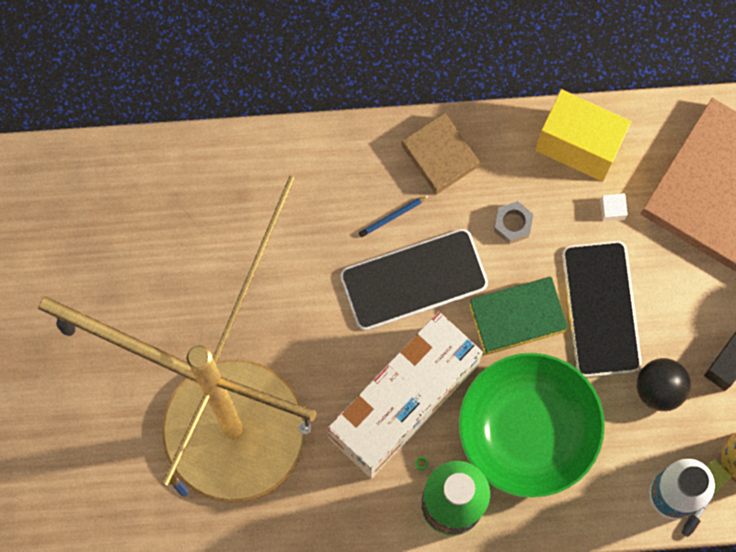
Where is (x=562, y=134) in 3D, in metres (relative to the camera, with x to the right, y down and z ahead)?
(0.205, -0.148, 2.181)

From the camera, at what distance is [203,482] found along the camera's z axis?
2.177 m

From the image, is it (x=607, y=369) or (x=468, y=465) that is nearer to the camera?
(x=468, y=465)

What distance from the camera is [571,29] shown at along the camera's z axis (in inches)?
127.01

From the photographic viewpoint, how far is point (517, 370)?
2195 mm

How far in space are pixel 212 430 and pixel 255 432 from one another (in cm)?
4.6

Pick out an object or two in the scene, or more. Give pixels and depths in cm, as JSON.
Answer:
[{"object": "phone", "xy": [602, 309], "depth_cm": 222.1}]

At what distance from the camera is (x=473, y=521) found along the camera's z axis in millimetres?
2064

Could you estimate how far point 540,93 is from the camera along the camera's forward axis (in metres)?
3.206

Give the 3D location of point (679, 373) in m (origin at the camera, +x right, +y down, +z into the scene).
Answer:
(0.325, 0.101, 2.164)

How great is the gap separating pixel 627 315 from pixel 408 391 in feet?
0.881

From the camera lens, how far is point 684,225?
2.218 meters

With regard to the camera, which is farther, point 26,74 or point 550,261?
point 26,74

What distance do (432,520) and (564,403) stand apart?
0.674 feet

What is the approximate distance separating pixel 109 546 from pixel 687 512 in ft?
1.973

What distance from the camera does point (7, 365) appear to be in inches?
87.23

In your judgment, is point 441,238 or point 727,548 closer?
point 441,238

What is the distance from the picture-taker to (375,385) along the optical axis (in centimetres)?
211.9
